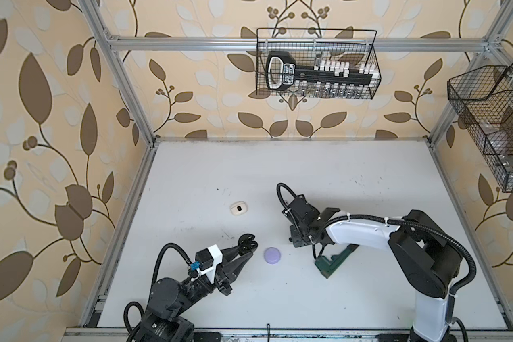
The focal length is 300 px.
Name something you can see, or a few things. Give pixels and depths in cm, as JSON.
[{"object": "white earbud charging case", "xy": [237, 209], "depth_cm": 99.1}, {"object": "purple round earbud case", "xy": [272, 255], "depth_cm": 90.1}]
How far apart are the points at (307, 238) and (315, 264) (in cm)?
22.5
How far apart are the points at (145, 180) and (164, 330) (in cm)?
64.1
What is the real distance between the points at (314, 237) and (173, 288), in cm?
31.8
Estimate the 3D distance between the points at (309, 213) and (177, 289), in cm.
34.8
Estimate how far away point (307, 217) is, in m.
0.749
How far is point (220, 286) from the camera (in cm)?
62.8
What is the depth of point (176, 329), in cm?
60.4
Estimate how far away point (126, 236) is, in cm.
96.9
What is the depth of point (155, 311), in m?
0.556
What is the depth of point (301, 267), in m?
0.891
